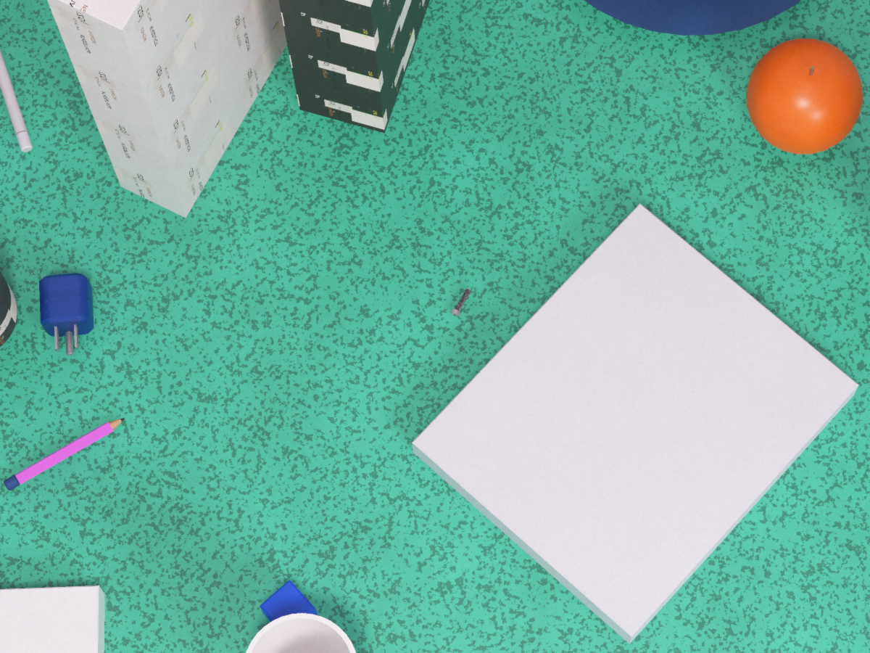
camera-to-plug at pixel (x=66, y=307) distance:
156cm
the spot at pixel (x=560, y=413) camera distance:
154cm
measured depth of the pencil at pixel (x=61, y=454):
156cm
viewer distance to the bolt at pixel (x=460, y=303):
159cm
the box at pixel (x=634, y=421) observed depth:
154cm
